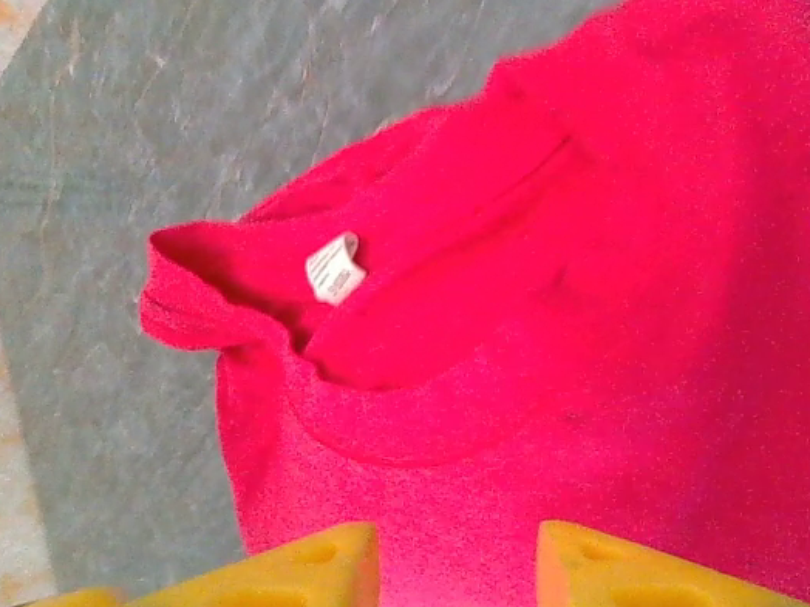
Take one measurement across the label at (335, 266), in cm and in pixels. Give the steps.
Real span ≈ 1.7 cm
Endpoints: (323, 248), (353, 291)
Span in the image = √((353 − 323)² + (291 − 248)²) = 52 px
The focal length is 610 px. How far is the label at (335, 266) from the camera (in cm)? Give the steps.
Depth = focal length × real span ÷ span in the image = 610 × 1.7 ÷ 52 = 19.9 cm
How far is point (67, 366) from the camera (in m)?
0.464
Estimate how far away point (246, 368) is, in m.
0.243
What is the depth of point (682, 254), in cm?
15.0
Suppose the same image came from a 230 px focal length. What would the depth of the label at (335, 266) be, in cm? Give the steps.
Depth = focal length × real span ÷ span in the image = 230 × 1.7 ÷ 52 = 7.5 cm
